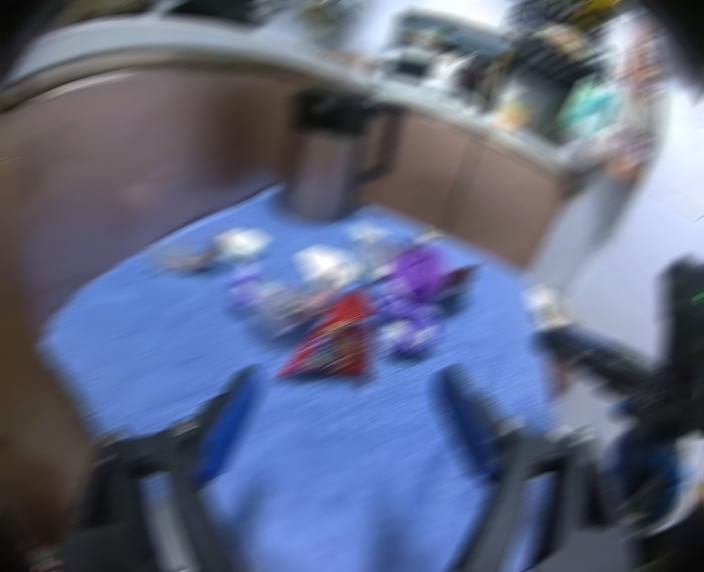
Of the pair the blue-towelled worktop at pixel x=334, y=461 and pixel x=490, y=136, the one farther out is pixel x=490, y=136.
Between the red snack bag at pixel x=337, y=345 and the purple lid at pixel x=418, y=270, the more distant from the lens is the purple lid.
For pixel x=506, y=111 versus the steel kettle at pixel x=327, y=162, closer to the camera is the steel kettle at pixel x=327, y=162.
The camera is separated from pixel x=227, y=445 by 73 millimeters.
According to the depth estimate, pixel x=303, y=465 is 170 millimeters from the camera.
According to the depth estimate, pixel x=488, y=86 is 979 millimeters from the camera.
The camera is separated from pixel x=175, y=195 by 341 millimeters.
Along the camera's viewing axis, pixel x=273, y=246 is 384 millimeters out.
